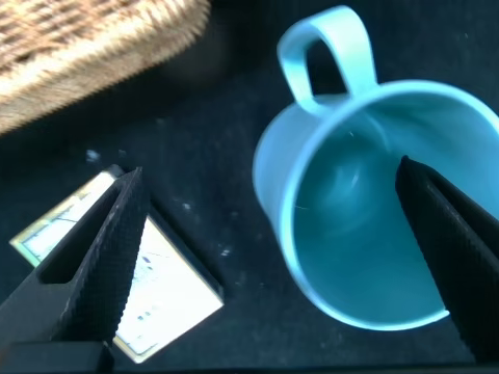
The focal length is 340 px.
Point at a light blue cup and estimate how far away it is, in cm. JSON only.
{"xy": [336, 141], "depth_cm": 18.2}
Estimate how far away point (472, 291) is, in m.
0.081
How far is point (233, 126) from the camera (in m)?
0.182
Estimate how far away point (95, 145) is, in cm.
17.6
